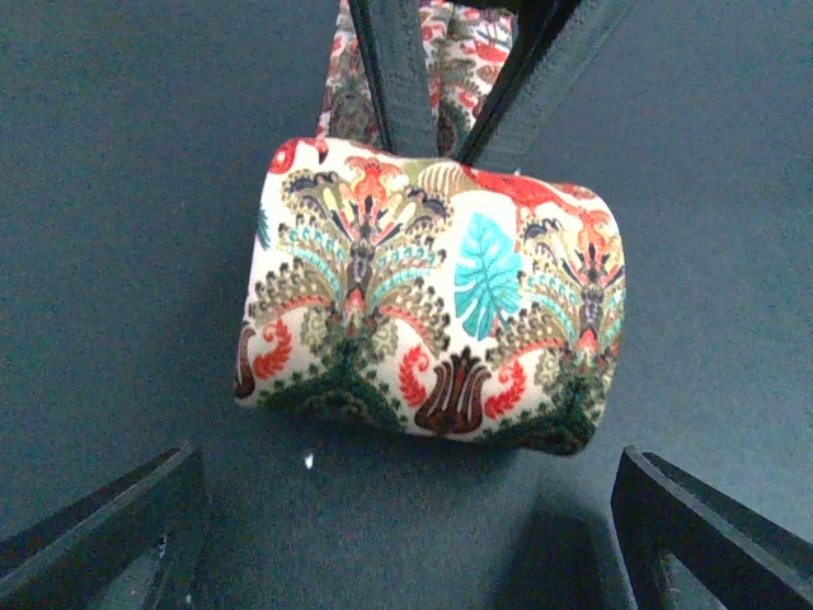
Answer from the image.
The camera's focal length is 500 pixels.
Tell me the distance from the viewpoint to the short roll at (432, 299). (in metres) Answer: That's 0.08 metres.
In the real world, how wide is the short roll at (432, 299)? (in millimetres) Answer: Probably around 64 millimetres.
